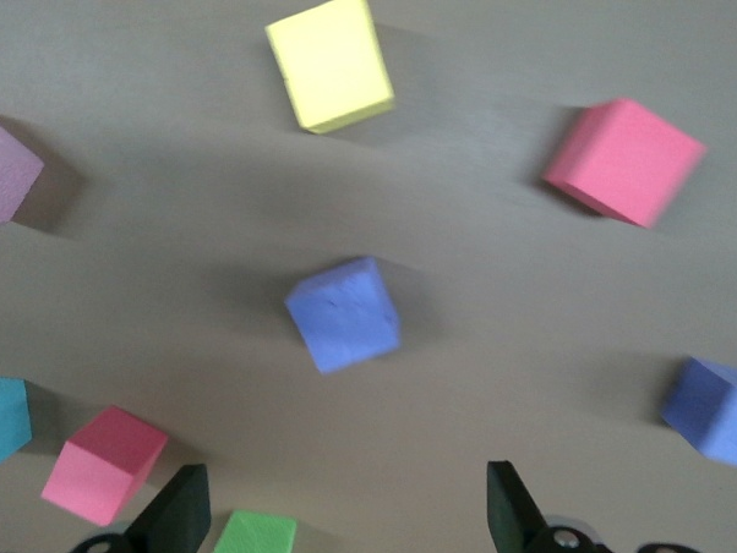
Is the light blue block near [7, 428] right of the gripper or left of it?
Left
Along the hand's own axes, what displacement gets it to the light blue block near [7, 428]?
30.8 cm left, 8.3 cm down, 23.7 cm forward
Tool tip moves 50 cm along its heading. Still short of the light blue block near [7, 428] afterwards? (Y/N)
N
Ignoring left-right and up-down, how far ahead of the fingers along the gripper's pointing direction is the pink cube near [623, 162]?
About 14.6 cm
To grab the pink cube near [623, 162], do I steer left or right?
Right
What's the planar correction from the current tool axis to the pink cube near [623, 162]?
16.5 cm right, 12.8 cm up
